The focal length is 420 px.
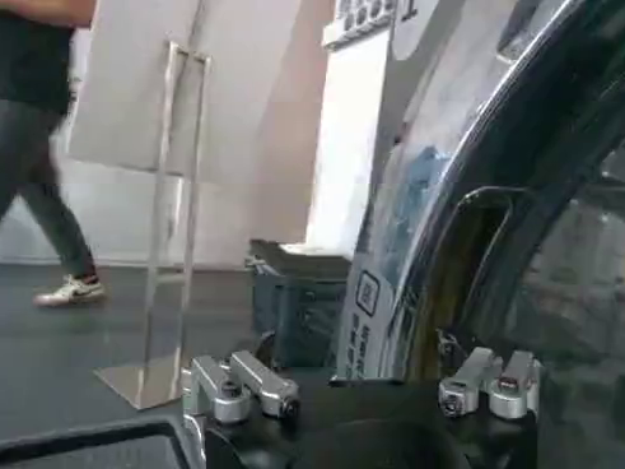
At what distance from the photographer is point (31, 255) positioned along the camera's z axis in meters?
2.80

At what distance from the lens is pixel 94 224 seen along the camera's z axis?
2.96 meters

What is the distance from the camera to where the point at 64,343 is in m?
1.62

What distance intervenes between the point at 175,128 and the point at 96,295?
4.557 feet

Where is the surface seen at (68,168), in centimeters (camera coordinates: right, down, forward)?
(-158.8, -42.6, 284.1)

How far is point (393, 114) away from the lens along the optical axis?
313 millimetres

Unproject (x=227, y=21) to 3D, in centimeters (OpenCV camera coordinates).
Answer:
(-24.5, -61.8, 124.6)

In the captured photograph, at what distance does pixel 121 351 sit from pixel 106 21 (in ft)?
3.66

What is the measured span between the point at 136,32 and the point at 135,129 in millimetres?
249

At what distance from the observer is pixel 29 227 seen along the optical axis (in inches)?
109.39

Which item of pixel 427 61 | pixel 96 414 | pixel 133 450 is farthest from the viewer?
pixel 96 414

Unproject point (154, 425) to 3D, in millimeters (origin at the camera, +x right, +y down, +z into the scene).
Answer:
(-262, 317, 709)

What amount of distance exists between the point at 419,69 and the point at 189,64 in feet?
3.60

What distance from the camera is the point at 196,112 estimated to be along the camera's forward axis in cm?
128.9

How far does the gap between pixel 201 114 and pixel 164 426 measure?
35.17 inches

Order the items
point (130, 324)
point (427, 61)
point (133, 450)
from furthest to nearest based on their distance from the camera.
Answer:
point (130, 324) → point (133, 450) → point (427, 61)

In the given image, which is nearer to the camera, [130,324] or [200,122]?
[200,122]

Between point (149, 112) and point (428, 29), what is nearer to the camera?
point (428, 29)

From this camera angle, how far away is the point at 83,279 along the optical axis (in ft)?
7.38

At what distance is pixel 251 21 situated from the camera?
4.237 feet

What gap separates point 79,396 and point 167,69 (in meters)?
0.96

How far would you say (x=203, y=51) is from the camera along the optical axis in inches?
48.83

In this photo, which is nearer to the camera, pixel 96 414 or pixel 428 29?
pixel 428 29
